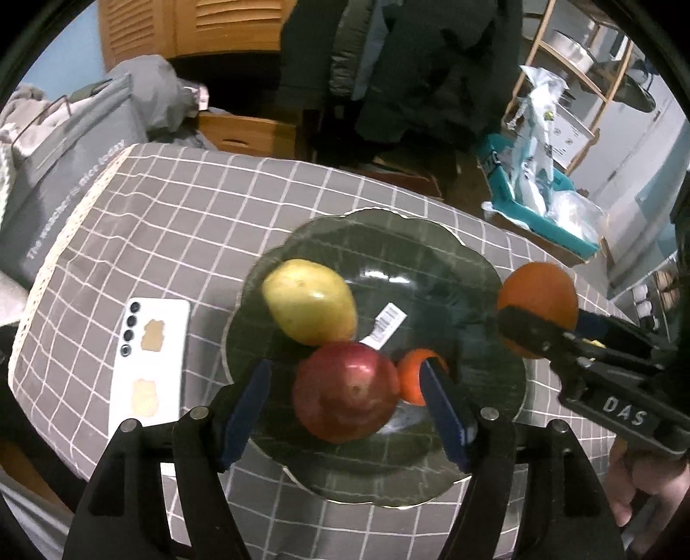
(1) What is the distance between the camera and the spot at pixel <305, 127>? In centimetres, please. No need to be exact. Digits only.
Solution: 61
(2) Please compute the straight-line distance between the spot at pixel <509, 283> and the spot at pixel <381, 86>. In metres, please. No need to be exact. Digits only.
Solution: 0.40
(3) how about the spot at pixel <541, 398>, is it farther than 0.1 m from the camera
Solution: yes
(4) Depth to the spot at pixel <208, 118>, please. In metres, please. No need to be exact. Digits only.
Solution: 0.58
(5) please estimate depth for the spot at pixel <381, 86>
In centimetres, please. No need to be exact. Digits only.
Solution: 35
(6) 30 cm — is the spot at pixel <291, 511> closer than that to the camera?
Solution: yes
